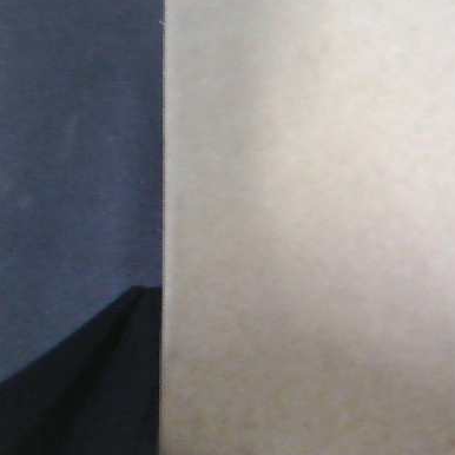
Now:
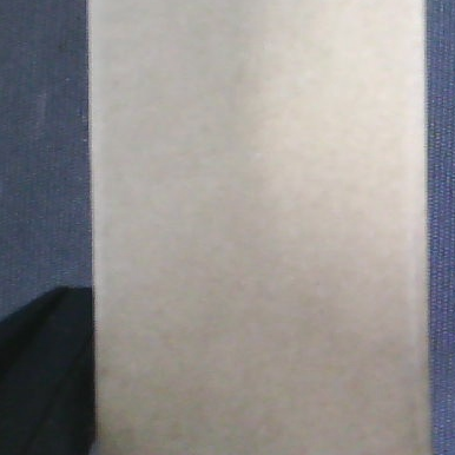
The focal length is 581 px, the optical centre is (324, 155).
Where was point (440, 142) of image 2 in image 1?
hidden
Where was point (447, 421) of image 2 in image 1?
hidden
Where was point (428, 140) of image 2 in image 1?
hidden
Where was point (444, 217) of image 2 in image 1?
hidden
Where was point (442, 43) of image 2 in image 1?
hidden
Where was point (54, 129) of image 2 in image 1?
[82, 148]
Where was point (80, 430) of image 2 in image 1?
on the gripper
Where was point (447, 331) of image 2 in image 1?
hidden
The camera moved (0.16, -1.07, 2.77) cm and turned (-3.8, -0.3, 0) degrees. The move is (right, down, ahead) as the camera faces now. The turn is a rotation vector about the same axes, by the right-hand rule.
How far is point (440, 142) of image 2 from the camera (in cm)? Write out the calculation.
In image 1: hidden, so can't triangulate
Depth ~ 25.6 cm
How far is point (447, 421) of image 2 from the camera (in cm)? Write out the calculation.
In image 1: hidden, so can't triangulate
Depth ~ 25.3 cm
